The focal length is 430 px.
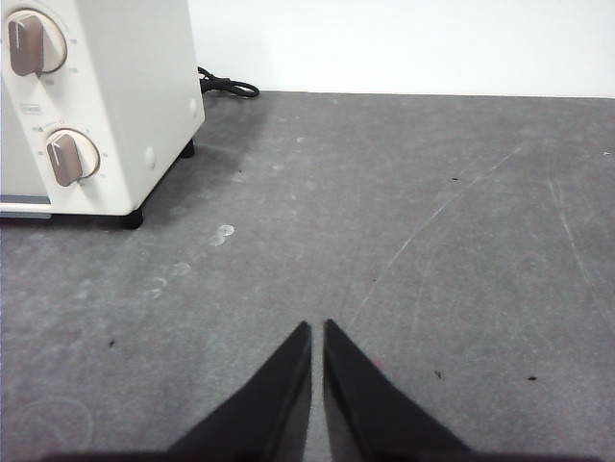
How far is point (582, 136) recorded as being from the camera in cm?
54.1

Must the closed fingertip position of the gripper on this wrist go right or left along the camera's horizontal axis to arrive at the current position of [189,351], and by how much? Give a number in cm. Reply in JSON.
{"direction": "left", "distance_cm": 7.6}

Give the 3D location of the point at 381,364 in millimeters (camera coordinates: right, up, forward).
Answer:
(39, -79, 253)

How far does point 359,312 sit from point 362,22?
0.484m

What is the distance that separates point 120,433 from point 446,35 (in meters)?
0.624

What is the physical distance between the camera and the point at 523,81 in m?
0.653

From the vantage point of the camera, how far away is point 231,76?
2.211 ft

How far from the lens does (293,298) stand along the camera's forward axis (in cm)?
29.9

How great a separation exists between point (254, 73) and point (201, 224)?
380 millimetres

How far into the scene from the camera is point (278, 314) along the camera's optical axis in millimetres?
286

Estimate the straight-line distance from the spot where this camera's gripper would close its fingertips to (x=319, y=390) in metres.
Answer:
0.129

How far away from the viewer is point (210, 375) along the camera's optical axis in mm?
247

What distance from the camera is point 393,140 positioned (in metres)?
0.527

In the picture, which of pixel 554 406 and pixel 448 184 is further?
pixel 448 184

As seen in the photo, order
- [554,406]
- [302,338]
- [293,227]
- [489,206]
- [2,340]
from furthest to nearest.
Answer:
[489,206] → [293,227] → [2,340] → [554,406] → [302,338]

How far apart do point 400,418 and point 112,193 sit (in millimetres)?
305

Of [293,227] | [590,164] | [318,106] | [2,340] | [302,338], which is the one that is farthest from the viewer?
[318,106]

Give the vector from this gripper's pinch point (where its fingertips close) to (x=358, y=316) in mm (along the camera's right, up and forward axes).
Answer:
(28, -27, 161)

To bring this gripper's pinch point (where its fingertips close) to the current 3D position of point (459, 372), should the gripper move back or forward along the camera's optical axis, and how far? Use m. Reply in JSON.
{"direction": "forward", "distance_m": 0.125}

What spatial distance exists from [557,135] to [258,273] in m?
0.435

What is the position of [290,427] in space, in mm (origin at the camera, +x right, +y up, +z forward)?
(-5, -38, 84)

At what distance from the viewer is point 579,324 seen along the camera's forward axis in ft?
0.915

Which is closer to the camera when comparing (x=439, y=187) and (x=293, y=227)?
(x=293, y=227)

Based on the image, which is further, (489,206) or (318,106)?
(318,106)

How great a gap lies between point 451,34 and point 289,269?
47.9cm

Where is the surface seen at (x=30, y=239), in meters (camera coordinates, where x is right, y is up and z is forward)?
(-0.231, -0.008, 0.353)

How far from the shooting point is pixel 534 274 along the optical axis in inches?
12.57
